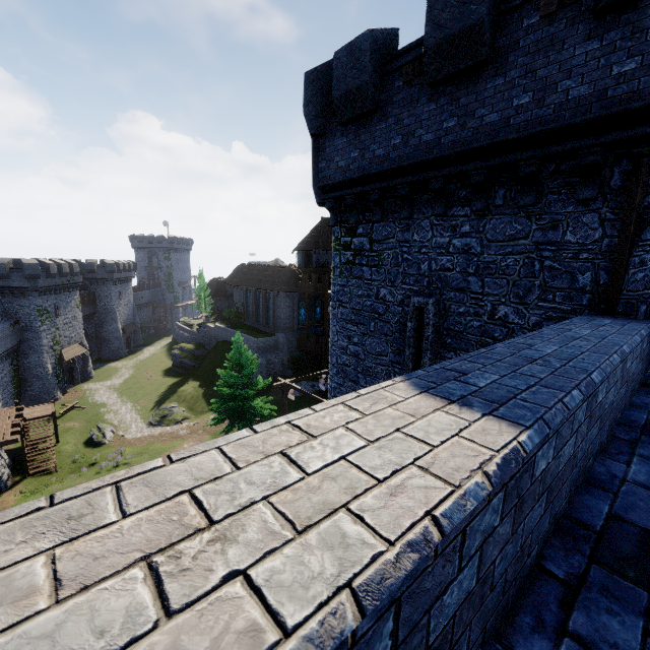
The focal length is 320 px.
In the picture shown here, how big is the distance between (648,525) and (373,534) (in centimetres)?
277

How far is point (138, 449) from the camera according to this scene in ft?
100

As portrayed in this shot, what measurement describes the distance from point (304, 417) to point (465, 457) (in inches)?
31.4

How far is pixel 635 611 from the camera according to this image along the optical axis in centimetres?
178

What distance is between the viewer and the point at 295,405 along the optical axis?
3594cm

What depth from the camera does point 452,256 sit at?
821 cm

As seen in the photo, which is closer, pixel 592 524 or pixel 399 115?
pixel 592 524

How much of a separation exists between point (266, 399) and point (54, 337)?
1265 inches

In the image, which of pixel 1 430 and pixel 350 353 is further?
pixel 1 430

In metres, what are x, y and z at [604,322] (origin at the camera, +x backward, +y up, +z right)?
(-5.16, 0.04, 4.45)

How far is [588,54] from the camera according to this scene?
5523 millimetres

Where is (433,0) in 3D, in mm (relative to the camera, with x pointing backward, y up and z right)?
(-6906, 6895, 2298)

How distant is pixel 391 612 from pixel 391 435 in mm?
746

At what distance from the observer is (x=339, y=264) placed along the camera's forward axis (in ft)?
37.1

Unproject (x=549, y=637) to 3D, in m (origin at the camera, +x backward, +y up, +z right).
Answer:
(-1.67, -1.60, 1.15)

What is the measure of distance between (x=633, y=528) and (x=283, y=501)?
2844 mm

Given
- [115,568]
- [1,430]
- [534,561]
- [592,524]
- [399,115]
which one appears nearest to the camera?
[115,568]

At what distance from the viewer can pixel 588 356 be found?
309 centimetres

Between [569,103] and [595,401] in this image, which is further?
[569,103]

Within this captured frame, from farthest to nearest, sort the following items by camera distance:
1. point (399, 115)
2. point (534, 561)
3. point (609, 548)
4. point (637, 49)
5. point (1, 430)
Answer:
point (1, 430)
point (399, 115)
point (637, 49)
point (609, 548)
point (534, 561)

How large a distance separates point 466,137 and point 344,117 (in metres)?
3.87

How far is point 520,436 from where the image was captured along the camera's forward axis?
1.60 meters

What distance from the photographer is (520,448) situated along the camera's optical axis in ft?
5.06
